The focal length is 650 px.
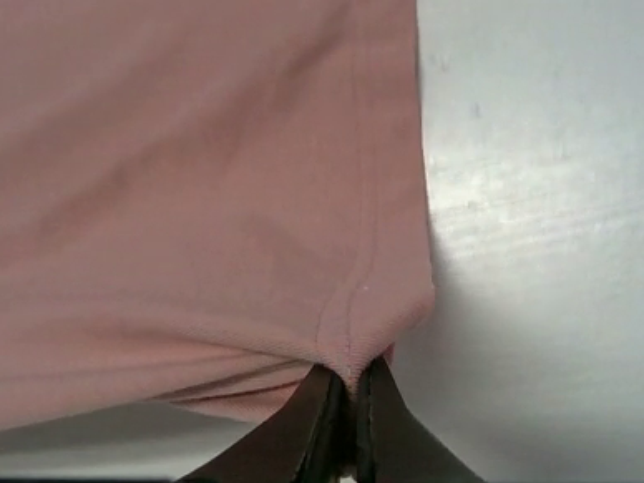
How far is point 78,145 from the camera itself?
0.29 meters

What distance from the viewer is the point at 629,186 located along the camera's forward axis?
0.23 metres

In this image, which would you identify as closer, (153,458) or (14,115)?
(153,458)

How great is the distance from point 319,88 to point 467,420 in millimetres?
143

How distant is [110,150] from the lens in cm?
29.1

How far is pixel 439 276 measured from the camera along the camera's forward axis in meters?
0.25

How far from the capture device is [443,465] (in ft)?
0.27

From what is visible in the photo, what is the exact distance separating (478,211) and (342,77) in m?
0.08

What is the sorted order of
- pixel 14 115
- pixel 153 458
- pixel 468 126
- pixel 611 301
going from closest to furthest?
pixel 611 301 → pixel 468 126 → pixel 153 458 → pixel 14 115

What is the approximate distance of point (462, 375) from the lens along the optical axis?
24.5 cm

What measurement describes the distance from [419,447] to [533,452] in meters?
0.17

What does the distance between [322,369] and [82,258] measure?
18.0 centimetres

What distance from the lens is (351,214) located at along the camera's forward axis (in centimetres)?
25.6

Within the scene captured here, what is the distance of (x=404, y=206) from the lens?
0.833 feet

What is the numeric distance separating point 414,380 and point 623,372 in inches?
3.09

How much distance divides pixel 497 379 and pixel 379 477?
175 mm

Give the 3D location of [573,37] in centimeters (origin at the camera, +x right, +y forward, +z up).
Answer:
(9.6, 24.7, 7.8)

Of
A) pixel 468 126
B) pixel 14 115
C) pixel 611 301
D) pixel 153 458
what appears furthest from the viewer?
pixel 14 115

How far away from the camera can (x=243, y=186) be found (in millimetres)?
274

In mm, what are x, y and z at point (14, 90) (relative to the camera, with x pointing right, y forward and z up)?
(-138, 313, 68)

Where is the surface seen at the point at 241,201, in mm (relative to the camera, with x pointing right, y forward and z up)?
(-32, 272, 16)

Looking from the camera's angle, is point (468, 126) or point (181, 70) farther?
point (181, 70)

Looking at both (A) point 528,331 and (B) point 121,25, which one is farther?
(B) point 121,25
